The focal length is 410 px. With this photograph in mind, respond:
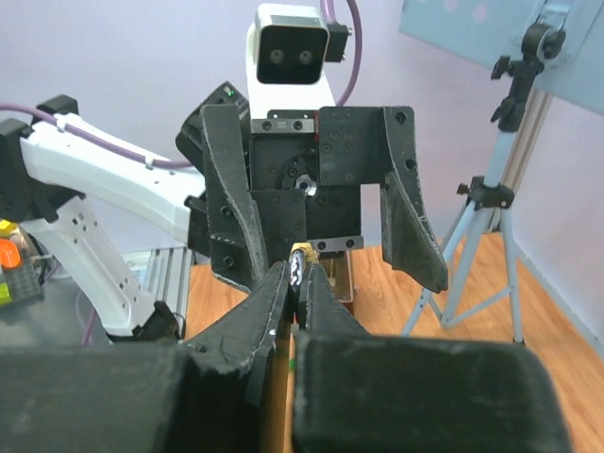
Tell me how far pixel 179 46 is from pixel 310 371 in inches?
28.45

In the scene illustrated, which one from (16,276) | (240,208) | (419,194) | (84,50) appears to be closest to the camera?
(240,208)

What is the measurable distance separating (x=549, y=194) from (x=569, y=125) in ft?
0.47

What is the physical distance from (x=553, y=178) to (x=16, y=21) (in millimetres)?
975

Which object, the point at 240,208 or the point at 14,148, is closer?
the point at 240,208

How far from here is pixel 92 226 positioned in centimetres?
49.6

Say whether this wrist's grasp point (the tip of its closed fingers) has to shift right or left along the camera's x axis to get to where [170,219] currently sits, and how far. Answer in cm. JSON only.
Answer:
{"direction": "left", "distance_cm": 12.0}

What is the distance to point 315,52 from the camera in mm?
250

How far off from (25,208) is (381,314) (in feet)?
1.91

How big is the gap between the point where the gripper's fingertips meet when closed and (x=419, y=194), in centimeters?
11.1

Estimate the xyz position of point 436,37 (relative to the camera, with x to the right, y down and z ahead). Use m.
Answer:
(0.185, -0.259, 0.548)

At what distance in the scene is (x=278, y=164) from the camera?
0.853 feet

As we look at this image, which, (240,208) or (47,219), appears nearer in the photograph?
(240,208)

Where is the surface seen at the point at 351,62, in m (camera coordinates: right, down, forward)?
(0.087, -0.287, 0.706)

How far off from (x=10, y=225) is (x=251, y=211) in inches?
31.33

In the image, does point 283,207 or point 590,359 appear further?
point 590,359

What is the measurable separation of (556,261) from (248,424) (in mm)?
917

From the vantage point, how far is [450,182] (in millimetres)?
901

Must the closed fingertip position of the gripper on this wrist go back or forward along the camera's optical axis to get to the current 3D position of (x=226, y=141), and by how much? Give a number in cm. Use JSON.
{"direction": "forward", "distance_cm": 7.4}

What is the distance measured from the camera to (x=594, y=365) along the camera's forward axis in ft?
2.20

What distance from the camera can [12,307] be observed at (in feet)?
2.56

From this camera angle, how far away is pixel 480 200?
1.731 feet

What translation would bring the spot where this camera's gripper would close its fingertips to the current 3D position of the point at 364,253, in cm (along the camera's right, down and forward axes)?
(14.3, 4.2, 74.8)

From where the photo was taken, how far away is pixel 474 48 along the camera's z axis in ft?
1.69

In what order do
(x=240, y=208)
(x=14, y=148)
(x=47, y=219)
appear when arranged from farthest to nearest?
(x=47, y=219)
(x=14, y=148)
(x=240, y=208)

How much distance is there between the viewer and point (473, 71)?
74.9cm

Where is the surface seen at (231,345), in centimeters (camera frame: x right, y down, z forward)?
(-1.3, 2.2, 7.4)
